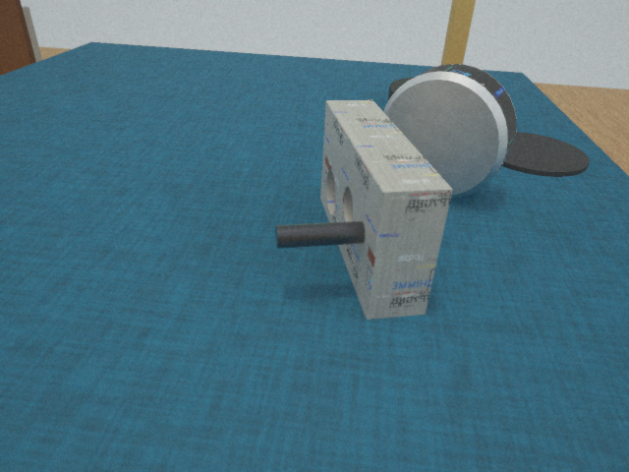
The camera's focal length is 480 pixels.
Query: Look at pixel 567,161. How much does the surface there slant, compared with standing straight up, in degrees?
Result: 90
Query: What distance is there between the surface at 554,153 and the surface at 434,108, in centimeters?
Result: 16.4
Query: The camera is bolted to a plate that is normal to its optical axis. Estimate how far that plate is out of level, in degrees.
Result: 57
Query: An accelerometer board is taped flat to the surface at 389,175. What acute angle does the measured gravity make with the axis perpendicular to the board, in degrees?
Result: 0
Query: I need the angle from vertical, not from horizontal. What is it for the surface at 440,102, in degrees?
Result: 0
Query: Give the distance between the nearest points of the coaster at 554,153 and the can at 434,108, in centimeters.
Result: 5.7
